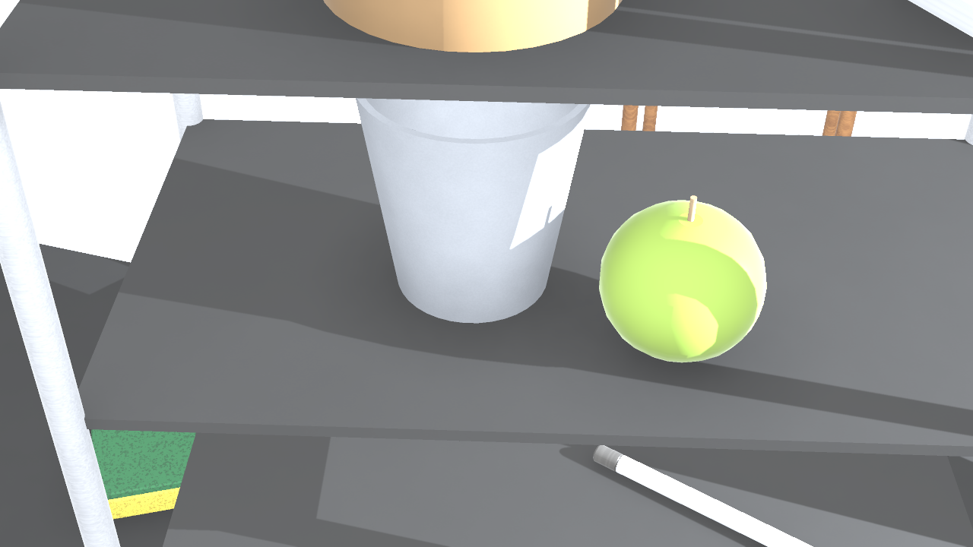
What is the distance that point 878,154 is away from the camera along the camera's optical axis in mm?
607

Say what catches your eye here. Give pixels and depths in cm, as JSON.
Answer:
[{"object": "cup", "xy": [472, 198], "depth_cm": 45.5}]

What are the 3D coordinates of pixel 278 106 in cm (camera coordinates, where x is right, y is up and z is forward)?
(-47.4, 38.1, 283.6)

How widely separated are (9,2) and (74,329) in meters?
2.567

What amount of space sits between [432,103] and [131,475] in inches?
15.84

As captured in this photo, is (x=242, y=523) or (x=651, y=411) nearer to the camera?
(x=651, y=411)

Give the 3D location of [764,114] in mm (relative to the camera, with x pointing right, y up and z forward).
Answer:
(634, 363, 2835)

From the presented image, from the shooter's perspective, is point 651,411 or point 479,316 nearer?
point 651,411

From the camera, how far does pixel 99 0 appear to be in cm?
40.7

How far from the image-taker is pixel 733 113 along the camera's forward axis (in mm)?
2836

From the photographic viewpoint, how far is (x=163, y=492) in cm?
79.7

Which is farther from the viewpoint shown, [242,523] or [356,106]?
[356,106]

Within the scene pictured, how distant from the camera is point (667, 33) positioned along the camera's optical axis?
0.394m

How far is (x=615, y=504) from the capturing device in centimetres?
62.1

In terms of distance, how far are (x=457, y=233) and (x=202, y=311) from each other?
0.117m

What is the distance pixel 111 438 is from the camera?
823 mm

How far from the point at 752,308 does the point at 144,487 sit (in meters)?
0.473

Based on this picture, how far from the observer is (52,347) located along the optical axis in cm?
43.2
